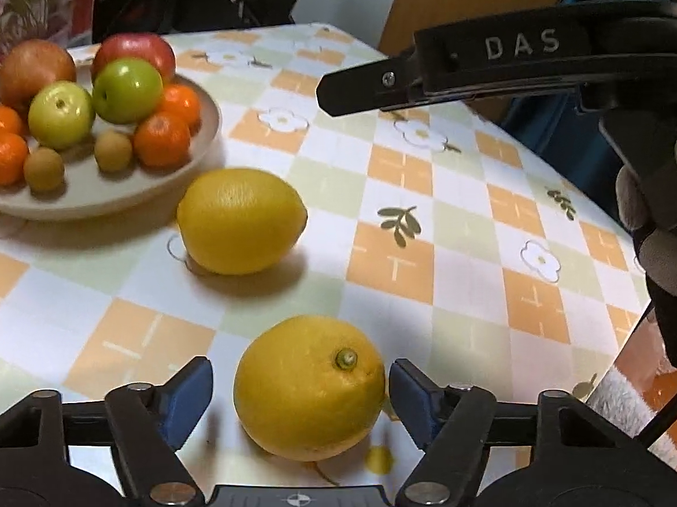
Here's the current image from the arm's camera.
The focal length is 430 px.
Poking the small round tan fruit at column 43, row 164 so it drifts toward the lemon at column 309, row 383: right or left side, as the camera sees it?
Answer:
left
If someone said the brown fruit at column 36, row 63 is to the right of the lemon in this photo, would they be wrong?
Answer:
yes
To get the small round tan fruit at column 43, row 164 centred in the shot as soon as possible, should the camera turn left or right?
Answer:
left
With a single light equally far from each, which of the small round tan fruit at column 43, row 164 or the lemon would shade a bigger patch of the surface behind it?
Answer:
the lemon
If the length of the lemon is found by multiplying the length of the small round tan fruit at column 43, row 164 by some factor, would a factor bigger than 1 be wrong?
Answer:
no
